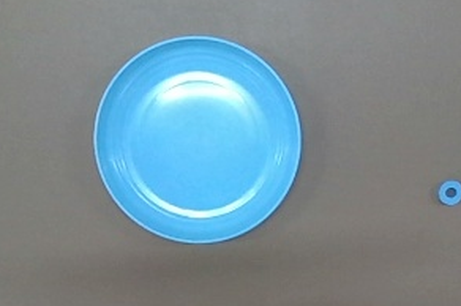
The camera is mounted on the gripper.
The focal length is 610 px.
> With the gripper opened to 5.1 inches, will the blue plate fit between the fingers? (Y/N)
N
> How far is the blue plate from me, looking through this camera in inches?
23.7 inches
